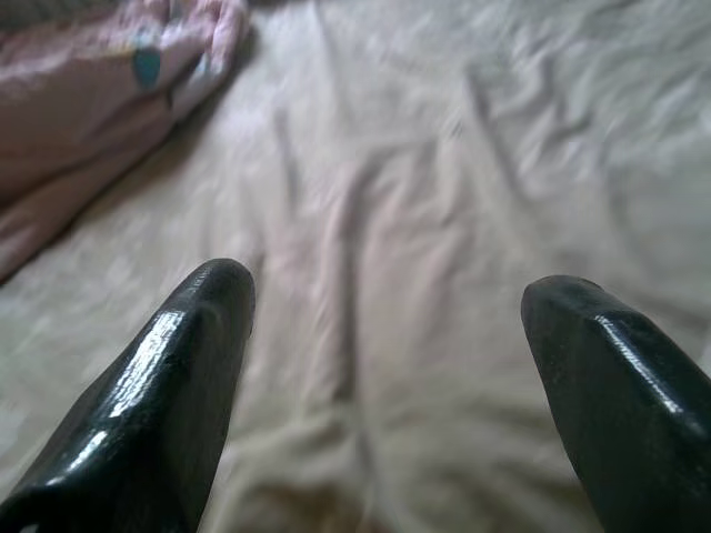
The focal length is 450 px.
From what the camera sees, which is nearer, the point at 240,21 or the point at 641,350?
the point at 641,350

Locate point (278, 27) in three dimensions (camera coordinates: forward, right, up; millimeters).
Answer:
(774, -135, 424)

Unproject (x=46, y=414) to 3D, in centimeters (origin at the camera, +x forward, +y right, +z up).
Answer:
(31.5, -22.1, -10.6)

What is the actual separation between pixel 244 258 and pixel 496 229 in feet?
0.68

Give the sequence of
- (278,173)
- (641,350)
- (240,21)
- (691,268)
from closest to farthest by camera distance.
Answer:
(641,350), (691,268), (278,173), (240,21)

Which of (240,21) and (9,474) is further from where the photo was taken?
(240,21)

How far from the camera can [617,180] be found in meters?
0.34

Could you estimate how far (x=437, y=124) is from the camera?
1.498ft

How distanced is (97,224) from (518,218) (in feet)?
1.40

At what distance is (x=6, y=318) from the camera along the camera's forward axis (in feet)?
1.32

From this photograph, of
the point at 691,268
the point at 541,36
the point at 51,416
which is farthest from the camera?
the point at 541,36

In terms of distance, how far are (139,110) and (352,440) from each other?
18.90 inches

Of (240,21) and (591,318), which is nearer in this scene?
(591,318)

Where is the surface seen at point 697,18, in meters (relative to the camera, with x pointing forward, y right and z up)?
(0.485, 0.380, 0.277)

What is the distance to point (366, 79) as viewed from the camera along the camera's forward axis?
56.6 centimetres

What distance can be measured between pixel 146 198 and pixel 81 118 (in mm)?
115

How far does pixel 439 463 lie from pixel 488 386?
51 mm

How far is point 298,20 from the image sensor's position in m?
0.77

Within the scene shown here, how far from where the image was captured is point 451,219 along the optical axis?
0.36 metres

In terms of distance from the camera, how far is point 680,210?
306 mm

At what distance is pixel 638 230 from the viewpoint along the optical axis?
0.30 meters

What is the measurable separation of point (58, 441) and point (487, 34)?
65.2cm

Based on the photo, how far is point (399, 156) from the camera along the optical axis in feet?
1.42
